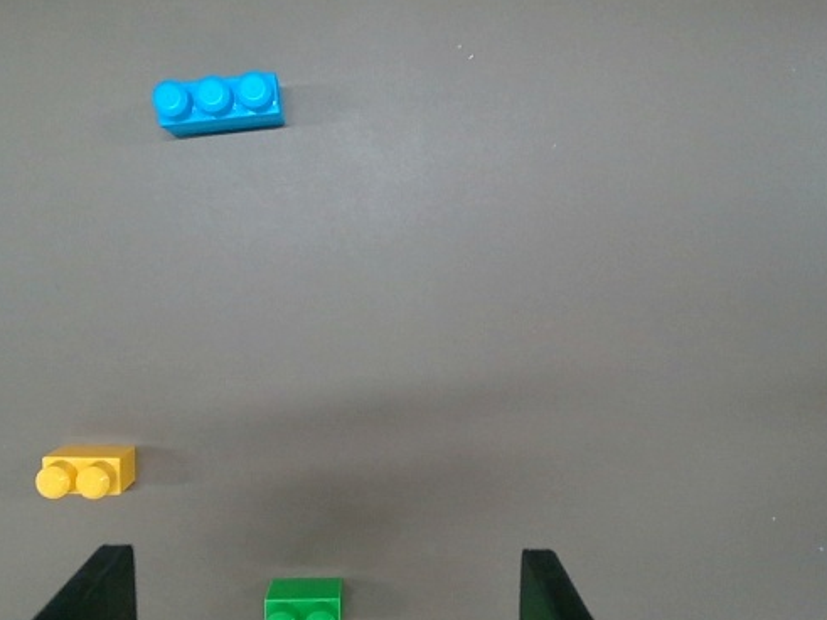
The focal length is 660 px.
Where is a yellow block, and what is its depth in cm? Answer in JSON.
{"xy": [90, 474], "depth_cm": 50.8}
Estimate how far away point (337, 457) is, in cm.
56.4
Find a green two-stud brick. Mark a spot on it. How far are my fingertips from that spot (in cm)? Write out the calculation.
Where the fingertips would meet: at (331, 562), depth ≈ 16.4 cm
Green two-stud brick: at (302, 609), depth ≈ 53.1 cm
Forward = object depth - fingertip depth = 53.1 - 16.4 = 36.7 cm
Right of the fingertips ≈ -4.7 cm
Down from the fingertips ≈ 17.7 cm
Straight-line distance = √(forward² + right² + down²) = √(36.7² + (-4.7)² + 17.7²) = 41.0 cm
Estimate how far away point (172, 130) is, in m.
0.522
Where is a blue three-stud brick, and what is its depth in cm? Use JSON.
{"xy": [218, 105], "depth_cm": 49.1}
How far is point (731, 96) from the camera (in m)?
0.549
